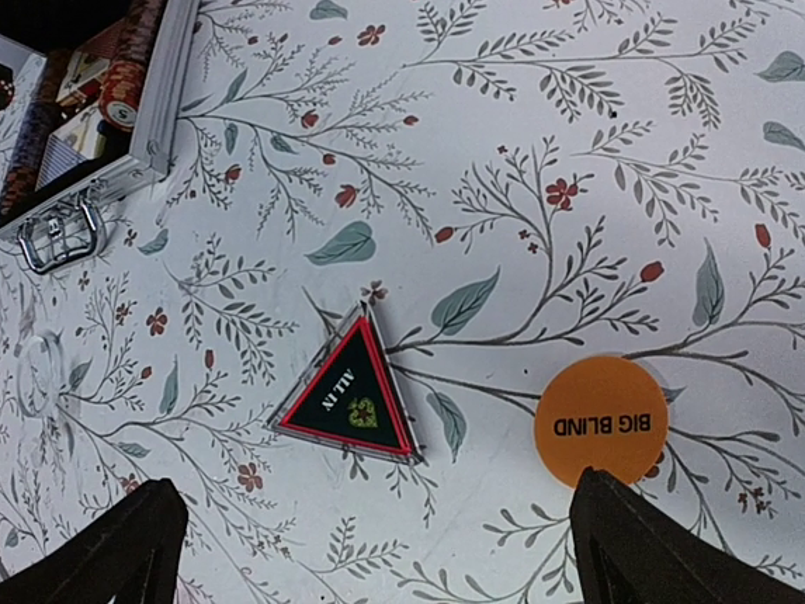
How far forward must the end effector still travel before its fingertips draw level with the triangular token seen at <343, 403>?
The remaining forward travel before the fingers are even with the triangular token seen at <343, 403> is 84 mm.

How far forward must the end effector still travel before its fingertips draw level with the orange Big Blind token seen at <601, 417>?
The remaining forward travel before the fingers are even with the orange Big Blind token seen at <601, 417> is 48 mm.

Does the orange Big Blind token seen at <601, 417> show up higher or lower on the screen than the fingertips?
In the picture, the orange Big Blind token seen at <601, 417> appears higher than the fingertips.

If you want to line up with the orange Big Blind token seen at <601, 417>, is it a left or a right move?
In the photo, the orange Big Blind token seen at <601, 417> is found to the right of the gripper.

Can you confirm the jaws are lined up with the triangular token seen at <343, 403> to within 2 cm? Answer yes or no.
no

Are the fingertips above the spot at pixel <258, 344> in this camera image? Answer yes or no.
No.

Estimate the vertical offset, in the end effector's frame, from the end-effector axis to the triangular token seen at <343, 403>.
In the gripper frame, the vertical correction needed to align with the triangular token seen at <343, 403> is 44 mm down.

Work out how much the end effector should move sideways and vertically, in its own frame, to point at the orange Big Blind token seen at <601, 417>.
The sideways and vertical offset from the gripper's axis to the orange Big Blind token seen at <601, 417> is 80 mm to the right and 24 mm down.

